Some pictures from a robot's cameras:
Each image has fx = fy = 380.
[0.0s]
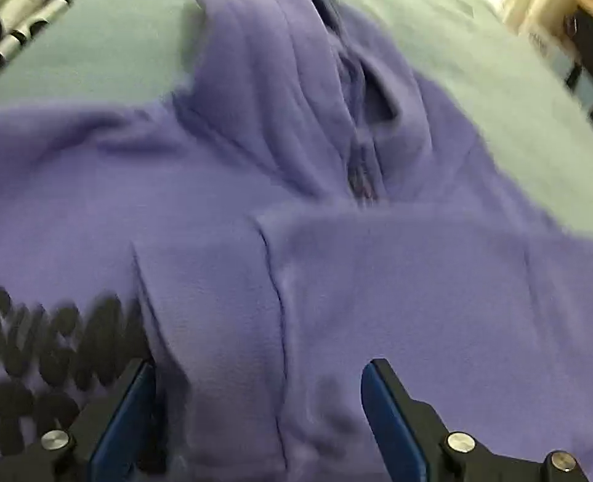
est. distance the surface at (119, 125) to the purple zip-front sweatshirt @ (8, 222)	72 mm
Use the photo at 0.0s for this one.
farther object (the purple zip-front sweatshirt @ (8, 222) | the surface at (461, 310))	the surface at (461, 310)
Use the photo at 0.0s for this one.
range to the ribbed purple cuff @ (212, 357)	117 mm
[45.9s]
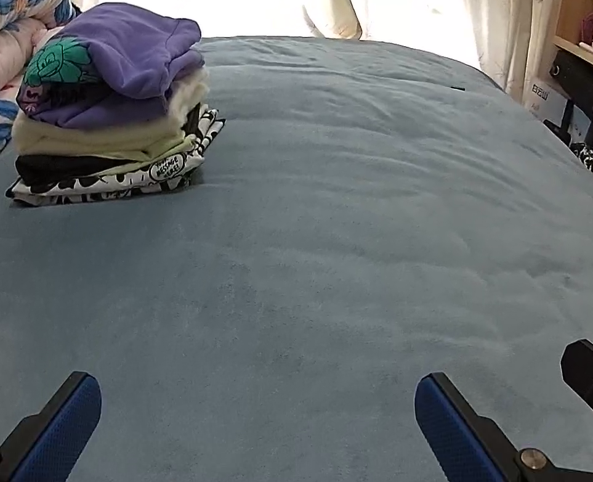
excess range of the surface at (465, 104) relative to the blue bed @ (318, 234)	426 mm
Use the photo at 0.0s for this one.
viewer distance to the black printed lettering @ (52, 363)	110 mm
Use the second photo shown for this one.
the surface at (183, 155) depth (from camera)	458 mm
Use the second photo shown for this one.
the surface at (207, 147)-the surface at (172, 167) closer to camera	the surface at (172, 167)
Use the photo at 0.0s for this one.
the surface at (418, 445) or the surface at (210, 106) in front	the surface at (418, 445)
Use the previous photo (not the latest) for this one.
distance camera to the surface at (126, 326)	127 mm
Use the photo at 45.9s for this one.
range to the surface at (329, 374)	268 mm
